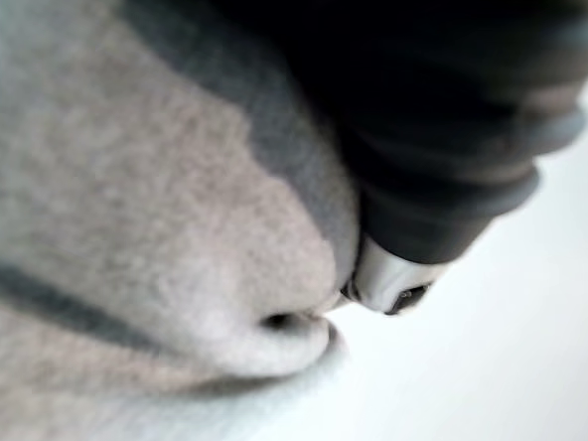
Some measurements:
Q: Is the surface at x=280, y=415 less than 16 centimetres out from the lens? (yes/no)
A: yes
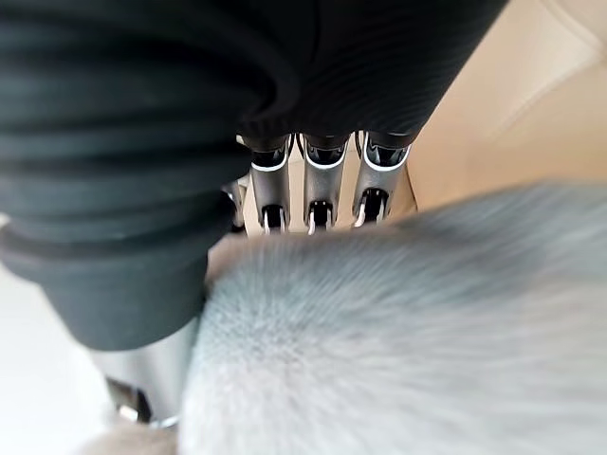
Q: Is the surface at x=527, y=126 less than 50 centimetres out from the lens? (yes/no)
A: yes
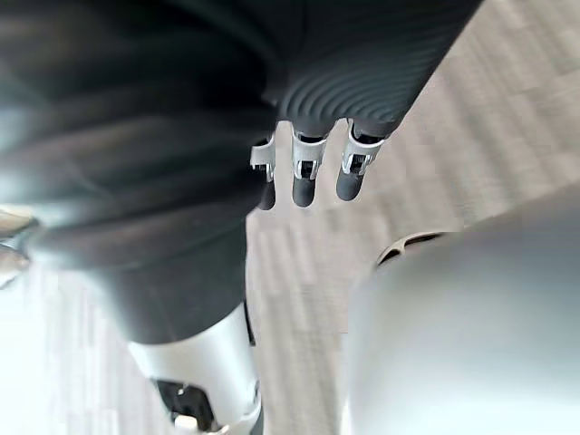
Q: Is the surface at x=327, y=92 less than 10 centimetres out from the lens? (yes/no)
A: yes
